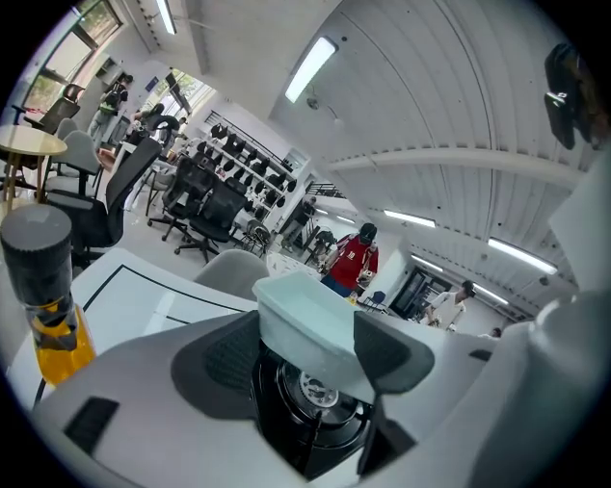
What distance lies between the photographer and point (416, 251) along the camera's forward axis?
13.586ft

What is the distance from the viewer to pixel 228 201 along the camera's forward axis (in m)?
1.932

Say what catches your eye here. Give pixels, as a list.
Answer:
- grey cap (39, 287)
- burner (309, 388)

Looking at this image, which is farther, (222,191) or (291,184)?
(291,184)

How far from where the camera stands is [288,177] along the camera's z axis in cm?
290.3

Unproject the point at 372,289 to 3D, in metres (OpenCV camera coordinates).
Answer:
(2.189, 1.486, 4.416)

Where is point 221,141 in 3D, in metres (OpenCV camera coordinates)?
(-1.596, -1.954, 2.203)

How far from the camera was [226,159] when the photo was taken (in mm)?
2303

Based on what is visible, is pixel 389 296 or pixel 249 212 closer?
pixel 249 212

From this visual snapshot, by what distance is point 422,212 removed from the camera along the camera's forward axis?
2764mm

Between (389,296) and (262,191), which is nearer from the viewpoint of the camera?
(262,191)

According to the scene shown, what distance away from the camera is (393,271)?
430.5 centimetres

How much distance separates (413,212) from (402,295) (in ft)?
10.336

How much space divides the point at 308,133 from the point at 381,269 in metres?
4.271

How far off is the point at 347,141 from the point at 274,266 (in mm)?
2634

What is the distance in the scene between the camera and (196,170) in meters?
1.377

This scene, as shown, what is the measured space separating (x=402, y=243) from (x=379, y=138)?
3398 millimetres

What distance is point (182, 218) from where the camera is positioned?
1.496 meters
